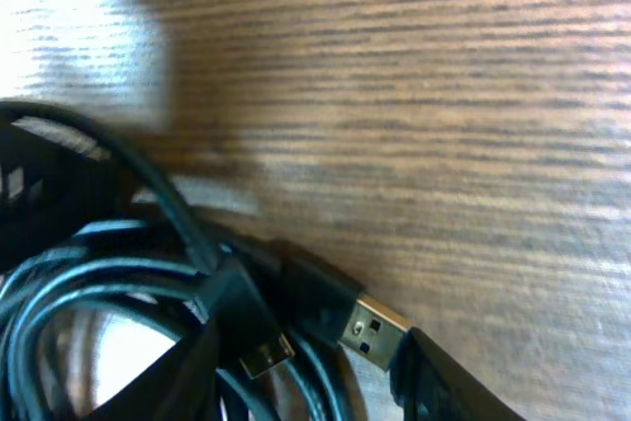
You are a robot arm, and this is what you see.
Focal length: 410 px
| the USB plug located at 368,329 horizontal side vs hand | right |
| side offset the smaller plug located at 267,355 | left: 0.4 inches |
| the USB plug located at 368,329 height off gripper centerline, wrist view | up: 0.1 inches |
